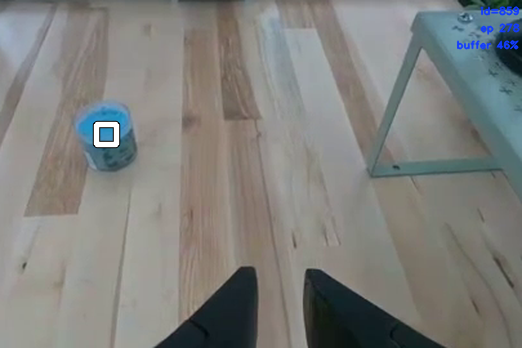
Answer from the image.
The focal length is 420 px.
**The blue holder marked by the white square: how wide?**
0.046 m

